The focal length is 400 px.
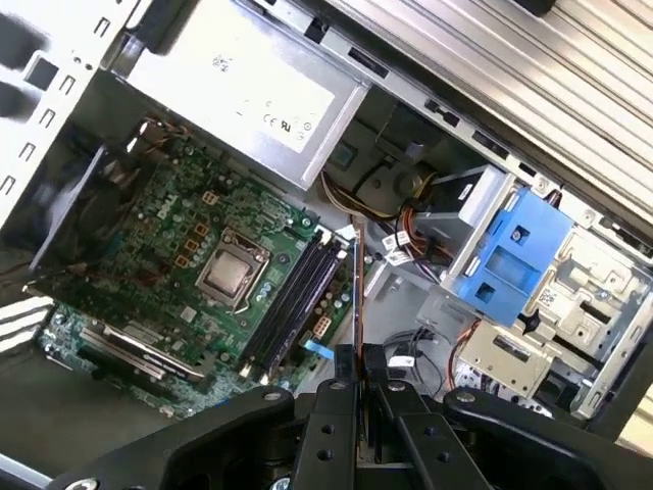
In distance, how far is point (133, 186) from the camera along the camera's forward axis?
0.320 meters

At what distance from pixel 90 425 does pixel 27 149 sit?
23.3cm

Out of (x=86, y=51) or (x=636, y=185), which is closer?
(x=86, y=51)

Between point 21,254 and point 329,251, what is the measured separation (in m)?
0.240

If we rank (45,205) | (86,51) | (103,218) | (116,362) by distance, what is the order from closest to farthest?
(86,51), (45,205), (103,218), (116,362)

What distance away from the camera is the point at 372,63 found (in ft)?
0.802

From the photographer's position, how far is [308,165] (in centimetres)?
25.5

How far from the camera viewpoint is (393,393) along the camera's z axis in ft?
0.385

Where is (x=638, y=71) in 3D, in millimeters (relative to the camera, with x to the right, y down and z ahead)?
(324, -185, 416)

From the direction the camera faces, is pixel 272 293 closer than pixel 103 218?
No

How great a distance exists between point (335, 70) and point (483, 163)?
0.117 metres

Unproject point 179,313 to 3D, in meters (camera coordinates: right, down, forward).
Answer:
(-0.146, 0.064, 0.397)

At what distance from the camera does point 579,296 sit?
273 mm

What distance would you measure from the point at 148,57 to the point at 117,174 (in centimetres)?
8.6

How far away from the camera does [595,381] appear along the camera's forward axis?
27.3 cm

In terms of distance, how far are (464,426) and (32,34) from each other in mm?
481

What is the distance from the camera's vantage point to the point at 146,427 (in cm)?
37.5

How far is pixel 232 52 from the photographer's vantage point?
0.806ft

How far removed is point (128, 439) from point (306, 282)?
0.209m

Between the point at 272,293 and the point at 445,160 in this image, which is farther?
the point at 272,293

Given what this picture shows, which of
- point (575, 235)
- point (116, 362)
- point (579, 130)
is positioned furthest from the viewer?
point (579, 130)

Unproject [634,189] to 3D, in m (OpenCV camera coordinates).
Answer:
(0.331, -0.065, 0.430)

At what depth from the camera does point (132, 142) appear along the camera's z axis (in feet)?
1.159
